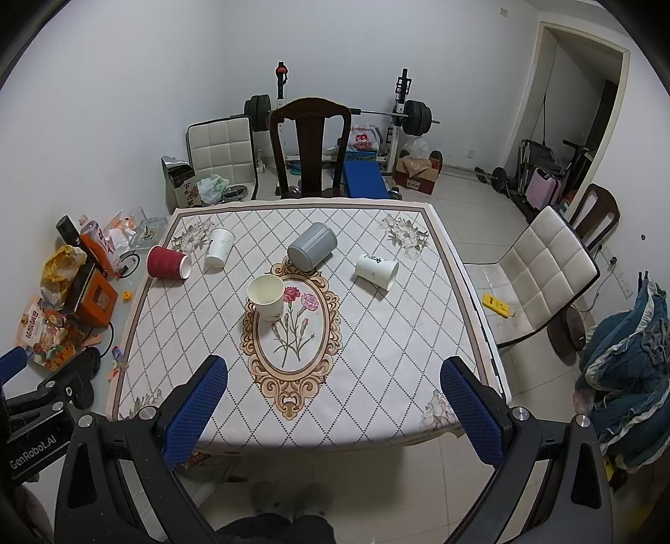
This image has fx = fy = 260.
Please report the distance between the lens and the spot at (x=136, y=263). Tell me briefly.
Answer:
It's 634 mm away.
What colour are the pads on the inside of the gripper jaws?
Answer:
Dark blue.
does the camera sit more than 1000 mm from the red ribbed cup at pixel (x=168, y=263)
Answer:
no
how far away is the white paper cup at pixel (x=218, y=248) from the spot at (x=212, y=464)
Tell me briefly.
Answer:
Close to 659 mm.
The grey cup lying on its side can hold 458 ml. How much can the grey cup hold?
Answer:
458 ml.
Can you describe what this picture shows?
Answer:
Two black robot grippers with blue pads reach toward a cloth-covered table with several cups on it, in a room with chairs and a barbell on a rack.
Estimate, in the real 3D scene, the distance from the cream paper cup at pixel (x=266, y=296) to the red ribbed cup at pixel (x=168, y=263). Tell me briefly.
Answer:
Estimated: 299 mm.
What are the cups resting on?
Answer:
They are on a table covered with a patterned tablecloth.
